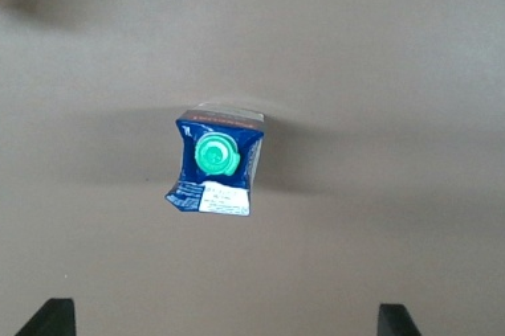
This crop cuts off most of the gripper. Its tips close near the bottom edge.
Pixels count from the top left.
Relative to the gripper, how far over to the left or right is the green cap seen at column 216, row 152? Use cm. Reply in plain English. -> The left/right gap between the gripper fingers and the green cap seen at column 216, row 152 measures 2.3 centimetres left.
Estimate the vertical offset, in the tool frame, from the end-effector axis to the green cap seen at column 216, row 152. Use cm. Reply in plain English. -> The up/down offset of the green cap seen at column 216, row 152 from the tool axis, in the gripper's frame, is 3.0 centimetres up.
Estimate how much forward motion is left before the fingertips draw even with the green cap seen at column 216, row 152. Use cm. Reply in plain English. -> The gripper's remaining advance to be level with the green cap seen at column 216, row 152 is 23.6 centimetres.
